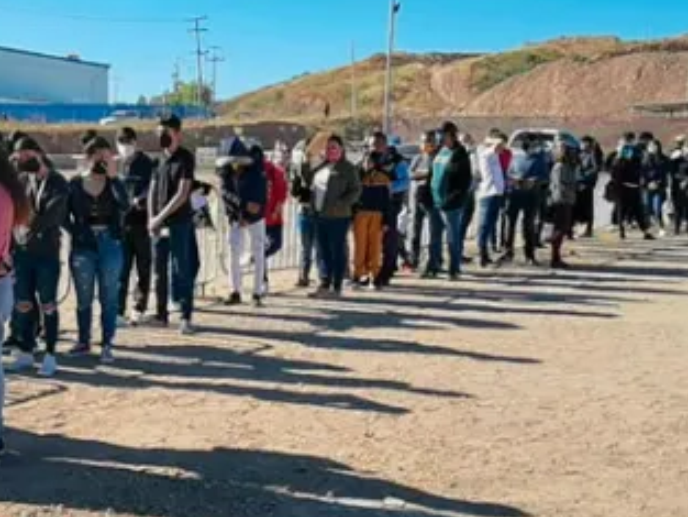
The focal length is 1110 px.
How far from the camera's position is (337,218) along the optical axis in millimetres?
11545

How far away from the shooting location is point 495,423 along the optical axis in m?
6.80

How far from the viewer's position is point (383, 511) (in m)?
5.07

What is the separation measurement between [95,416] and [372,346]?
3.18 meters

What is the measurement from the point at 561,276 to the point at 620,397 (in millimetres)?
6722

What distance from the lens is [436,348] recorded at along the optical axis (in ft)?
30.1

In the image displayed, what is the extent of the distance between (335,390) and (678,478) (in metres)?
2.51

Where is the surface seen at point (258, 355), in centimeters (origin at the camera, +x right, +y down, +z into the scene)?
(-67, 76, 863)

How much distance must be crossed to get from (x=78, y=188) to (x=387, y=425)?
300cm

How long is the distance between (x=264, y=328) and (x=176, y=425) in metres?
3.44

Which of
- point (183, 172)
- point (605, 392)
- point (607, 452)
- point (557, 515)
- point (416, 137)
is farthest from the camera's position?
point (416, 137)

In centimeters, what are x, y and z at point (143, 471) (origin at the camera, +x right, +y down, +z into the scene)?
(-100, 107, 546)

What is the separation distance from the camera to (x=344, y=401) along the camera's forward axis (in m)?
7.27

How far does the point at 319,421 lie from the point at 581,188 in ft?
39.5

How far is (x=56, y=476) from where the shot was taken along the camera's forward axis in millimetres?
5295

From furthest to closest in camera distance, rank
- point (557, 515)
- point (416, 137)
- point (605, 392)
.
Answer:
point (416, 137) > point (605, 392) > point (557, 515)

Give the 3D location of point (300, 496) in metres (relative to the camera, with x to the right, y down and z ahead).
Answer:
(-0.21, 1.13, 5.24)

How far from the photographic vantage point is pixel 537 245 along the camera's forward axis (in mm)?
16247

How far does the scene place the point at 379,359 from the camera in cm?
865

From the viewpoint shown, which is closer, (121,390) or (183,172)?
(121,390)

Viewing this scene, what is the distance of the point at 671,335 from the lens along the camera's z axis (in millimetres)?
9963

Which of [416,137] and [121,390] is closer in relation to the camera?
[121,390]

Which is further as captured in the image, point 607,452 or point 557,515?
point 607,452
